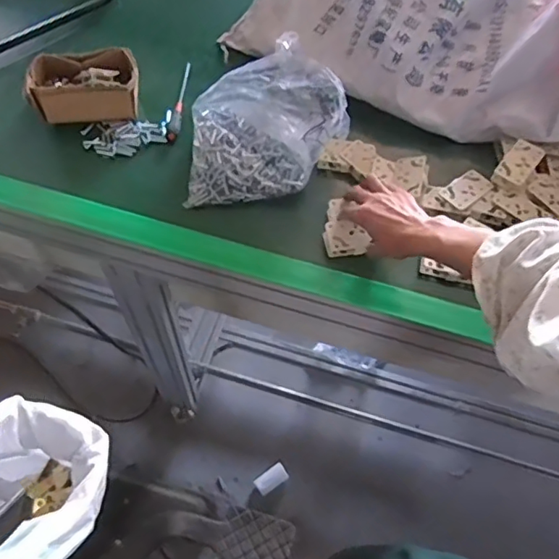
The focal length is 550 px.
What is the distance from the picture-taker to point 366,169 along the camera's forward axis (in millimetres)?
783

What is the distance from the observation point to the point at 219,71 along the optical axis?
0.922 metres

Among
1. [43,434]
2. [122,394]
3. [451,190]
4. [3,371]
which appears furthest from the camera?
[122,394]

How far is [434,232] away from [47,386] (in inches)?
46.76

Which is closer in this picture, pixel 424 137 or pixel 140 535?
pixel 424 137

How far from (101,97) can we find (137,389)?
0.891 m

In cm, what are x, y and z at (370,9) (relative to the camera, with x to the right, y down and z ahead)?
(13.6, -40.2, 81.8)

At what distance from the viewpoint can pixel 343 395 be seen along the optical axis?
1447 mm

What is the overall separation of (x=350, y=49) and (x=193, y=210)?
1.151 feet

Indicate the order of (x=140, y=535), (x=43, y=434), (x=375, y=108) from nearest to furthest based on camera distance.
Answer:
(x=43, y=434), (x=375, y=108), (x=140, y=535)

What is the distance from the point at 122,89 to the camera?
79.1 cm

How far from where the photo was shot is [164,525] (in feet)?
4.011

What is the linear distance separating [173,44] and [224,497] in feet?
3.310

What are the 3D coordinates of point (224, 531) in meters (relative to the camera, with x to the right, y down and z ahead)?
(-0.117, 0.533, 1.162)

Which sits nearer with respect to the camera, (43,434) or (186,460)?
(43,434)

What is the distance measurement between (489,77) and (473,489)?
99.8 cm

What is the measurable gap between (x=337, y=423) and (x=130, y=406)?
0.560m

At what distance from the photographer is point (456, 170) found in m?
0.872

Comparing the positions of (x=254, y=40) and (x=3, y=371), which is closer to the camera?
(x=254, y=40)

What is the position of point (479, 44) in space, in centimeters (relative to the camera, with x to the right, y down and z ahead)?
(30.8, -36.2, 84.5)

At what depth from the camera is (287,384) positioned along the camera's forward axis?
4.764ft

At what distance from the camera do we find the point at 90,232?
725mm

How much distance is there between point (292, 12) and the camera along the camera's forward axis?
88.4 centimetres
